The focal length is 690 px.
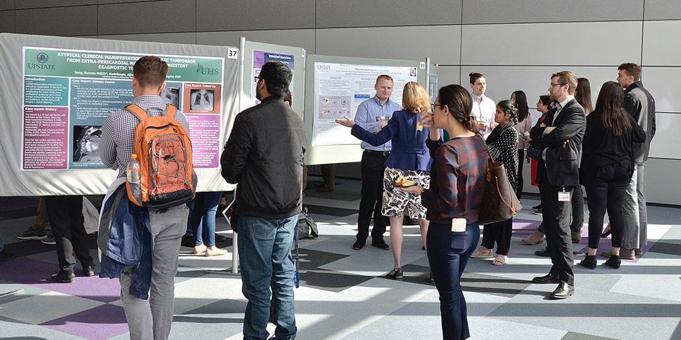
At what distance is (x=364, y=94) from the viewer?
801cm

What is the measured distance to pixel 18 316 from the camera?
4484 mm

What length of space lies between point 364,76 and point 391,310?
3.79 metres

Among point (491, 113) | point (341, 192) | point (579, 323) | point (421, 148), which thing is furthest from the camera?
point (341, 192)

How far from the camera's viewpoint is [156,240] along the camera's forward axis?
11.4 feet

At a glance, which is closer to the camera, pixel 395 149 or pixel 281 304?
pixel 281 304

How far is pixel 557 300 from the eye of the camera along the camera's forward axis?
510cm

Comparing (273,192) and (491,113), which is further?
(491,113)

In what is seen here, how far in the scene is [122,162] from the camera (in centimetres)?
342

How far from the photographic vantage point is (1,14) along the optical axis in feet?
56.0

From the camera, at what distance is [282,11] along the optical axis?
41.9 ft

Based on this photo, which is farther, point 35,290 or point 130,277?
point 35,290

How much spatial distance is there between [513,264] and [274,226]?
3294 millimetres

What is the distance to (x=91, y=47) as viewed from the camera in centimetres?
498

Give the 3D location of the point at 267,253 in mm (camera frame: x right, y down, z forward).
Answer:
(-382, 438, 3611)

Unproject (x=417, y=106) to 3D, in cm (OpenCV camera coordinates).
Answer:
(61, -51, 550)

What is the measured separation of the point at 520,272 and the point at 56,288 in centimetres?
376

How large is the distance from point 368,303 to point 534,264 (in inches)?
81.0

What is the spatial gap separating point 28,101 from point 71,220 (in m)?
1.08

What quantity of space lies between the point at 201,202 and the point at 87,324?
2039 mm

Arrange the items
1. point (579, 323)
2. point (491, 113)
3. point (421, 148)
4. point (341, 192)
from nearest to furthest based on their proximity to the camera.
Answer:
point (579, 323), point (421, 148), point (491, 113), point (341, 192)

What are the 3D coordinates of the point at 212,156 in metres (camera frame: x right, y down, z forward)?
(-1.03, -0.11, 5.56)

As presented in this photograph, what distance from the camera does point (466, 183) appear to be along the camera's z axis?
3518 mm
